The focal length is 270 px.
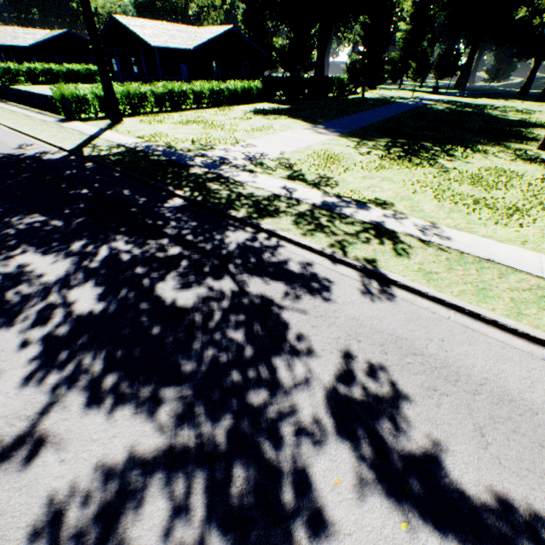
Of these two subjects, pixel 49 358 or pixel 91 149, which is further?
pixel 91 149

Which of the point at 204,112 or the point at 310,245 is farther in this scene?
the point at 204,112

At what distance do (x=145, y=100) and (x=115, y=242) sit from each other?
20.8 metres

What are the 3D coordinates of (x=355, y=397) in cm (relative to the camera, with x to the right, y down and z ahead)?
(110, 166, 362)

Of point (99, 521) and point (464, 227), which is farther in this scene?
point (464, 227)

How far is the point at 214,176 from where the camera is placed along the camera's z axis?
33.1 ft

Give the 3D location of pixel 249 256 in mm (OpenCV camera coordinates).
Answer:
(-513, -358, 6191)

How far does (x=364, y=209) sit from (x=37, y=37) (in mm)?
63544

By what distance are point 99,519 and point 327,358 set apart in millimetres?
3081

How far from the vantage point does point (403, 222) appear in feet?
24.9

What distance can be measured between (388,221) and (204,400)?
656cm

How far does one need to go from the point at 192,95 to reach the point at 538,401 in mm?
29787

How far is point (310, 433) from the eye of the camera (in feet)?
10.6

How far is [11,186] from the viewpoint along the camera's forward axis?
355 inches

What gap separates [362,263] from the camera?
593 centimetres

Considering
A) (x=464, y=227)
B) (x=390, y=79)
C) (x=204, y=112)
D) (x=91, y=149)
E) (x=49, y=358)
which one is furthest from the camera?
(x=390, y=79)

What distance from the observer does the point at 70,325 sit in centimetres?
442

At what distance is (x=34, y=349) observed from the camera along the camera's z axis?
159 inches

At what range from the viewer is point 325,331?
4.51 metres

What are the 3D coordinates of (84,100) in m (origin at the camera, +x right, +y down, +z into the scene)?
(-12.84, -11.80, 18.64)

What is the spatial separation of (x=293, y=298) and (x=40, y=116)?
2432 centimetres

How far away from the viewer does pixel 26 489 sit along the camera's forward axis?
2.74 metres

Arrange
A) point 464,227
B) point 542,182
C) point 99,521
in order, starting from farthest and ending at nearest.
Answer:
1. point 542,182
2. point 464,227
3. point 99,521
